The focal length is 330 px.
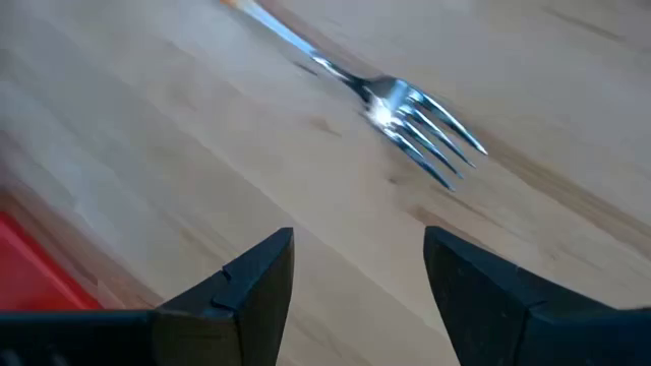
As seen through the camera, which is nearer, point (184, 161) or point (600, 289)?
point (600, 289)

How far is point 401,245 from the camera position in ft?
0.562

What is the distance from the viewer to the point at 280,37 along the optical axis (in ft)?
0.572

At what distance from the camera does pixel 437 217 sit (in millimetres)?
161

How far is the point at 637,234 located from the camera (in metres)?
0.130

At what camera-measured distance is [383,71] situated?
157mm

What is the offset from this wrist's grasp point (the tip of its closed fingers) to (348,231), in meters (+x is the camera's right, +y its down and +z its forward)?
(-0.001, 0.008, 0.073)

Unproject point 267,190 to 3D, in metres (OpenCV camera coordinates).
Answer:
(-0.039, 0.004, 0.199)

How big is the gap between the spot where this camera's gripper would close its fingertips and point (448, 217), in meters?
0.067

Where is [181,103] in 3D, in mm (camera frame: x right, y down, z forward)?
(-97, -52, 212)

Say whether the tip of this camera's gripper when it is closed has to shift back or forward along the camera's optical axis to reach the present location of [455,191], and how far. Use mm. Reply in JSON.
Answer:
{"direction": "forward", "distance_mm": 46}

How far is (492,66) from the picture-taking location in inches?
5.44

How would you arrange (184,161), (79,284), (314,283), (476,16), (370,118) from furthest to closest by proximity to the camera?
(79,284) → (184,161) → (314,283) → (370,118) → (476,16)

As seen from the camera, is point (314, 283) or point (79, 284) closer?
point (314, 283)

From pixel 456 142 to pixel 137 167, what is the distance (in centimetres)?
21.9

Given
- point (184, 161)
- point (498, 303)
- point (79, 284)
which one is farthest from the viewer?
point (79, 284)

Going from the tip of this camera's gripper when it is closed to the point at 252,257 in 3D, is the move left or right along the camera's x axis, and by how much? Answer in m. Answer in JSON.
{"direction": "left", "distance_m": 0.029}

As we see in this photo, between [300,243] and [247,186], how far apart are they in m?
0.048

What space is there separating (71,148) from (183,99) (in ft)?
0.447

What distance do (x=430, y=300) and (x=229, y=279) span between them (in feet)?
0.433

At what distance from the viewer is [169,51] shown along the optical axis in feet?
0.681

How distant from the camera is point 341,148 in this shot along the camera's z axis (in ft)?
0.570

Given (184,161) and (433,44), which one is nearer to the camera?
(433,44)

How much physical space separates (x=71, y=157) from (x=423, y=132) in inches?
11.22

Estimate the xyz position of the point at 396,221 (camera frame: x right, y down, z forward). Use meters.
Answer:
(0.033, 0.019, 0.170)

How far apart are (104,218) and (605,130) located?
33.2 cm

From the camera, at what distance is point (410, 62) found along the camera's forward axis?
0.151 meters
